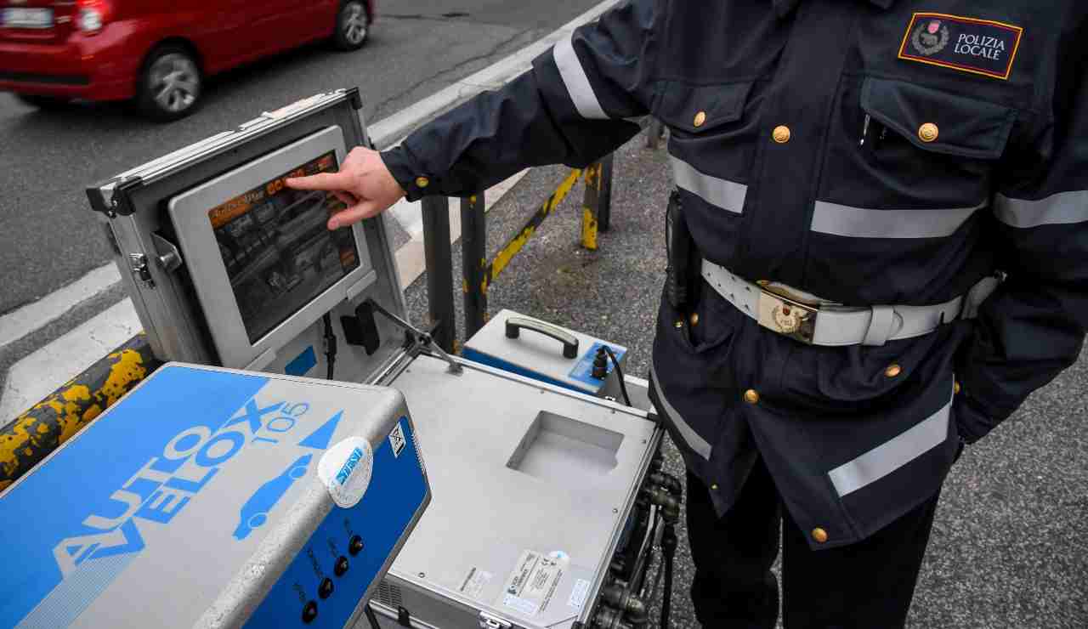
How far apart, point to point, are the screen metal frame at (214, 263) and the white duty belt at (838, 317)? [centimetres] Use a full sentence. The screen metal frame at (214, 263) and the white duty belt at (838, 317) are 78.1 cm apart.
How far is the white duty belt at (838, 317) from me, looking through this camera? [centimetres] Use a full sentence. The white duty belt at (838, 317) sits 106.3 cm from the camera.
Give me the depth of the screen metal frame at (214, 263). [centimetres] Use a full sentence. Measured from the camera, the screen metal frame at (214, 263) is 107.2 cm away.
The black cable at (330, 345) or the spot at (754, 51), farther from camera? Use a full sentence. Comparing how far the black cable at (330, 345) and the spot at (754, 51) are from the camera, the farther is the black cable at (330, 345).
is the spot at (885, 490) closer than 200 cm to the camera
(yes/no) Yes
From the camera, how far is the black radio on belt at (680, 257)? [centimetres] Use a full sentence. The depth at the black radio on belt at (680, 257) is 123.5 cm.
